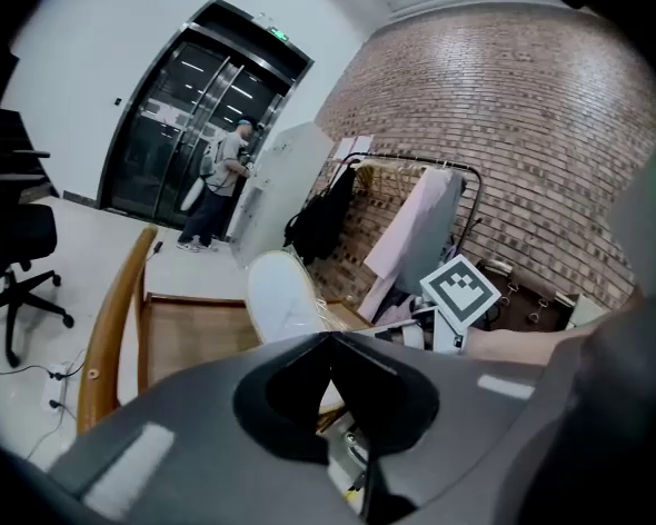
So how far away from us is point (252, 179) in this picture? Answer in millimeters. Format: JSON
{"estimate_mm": 1695}

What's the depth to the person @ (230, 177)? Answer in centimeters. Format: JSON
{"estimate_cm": 159}

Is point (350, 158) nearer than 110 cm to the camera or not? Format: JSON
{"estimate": false}

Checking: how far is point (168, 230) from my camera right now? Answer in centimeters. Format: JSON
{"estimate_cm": 178}

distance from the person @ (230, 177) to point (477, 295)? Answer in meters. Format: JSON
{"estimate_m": 2.15}

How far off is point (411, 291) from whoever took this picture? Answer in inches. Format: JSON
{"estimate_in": 22}

